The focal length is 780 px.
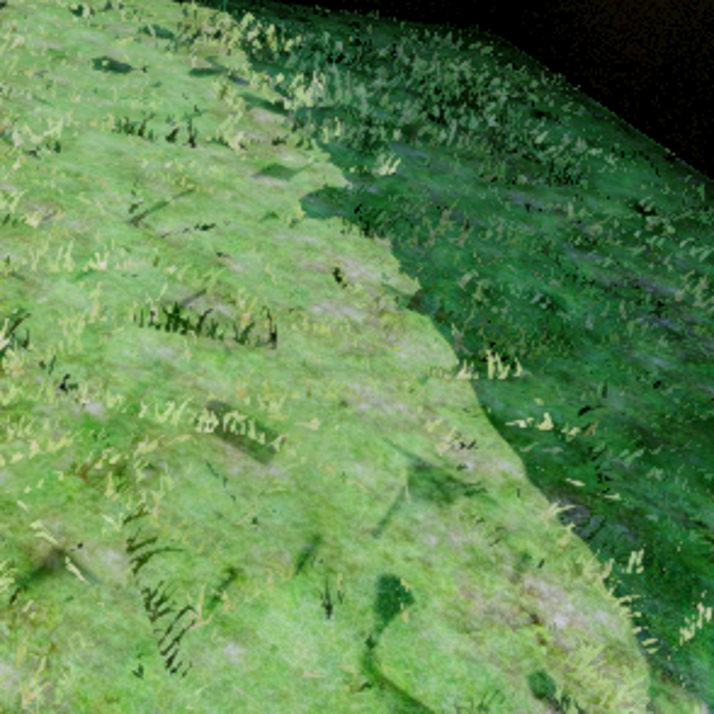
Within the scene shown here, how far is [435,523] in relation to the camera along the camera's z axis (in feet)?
9.12

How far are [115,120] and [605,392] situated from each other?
303cm

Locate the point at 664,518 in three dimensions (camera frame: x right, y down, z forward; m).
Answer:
(1.07, 0.55, 3.19)

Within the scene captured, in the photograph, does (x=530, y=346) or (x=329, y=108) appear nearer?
(x=530, y=346)

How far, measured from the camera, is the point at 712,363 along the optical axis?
4.22 metres

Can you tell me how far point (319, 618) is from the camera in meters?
2.35

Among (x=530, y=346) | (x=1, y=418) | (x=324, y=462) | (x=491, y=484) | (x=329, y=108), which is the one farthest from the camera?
(x=329, y=108)

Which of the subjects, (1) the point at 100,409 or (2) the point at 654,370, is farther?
(2) the point at 654,370

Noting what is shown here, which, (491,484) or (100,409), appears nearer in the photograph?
(100,409)

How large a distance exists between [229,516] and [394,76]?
4940mm

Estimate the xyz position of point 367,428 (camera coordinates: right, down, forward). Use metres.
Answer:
(0.02, 0.25, 3.02)

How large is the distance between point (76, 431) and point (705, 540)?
2260mm

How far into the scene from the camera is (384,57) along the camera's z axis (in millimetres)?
6887

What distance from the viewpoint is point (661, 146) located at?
6.92 metres

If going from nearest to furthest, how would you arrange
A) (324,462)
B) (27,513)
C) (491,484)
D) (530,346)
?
(27,513), (324,462), (491,484), (530,346)

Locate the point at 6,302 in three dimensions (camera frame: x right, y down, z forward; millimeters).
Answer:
(-1391, -212, 2881)

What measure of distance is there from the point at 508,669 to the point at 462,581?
27 centimetres

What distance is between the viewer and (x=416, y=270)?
4.06 m

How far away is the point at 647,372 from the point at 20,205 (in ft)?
9.93

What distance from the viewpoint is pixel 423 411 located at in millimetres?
3209

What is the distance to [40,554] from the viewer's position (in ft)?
7.09

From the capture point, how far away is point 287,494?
2.65m

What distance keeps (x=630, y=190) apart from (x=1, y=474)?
16.1ft
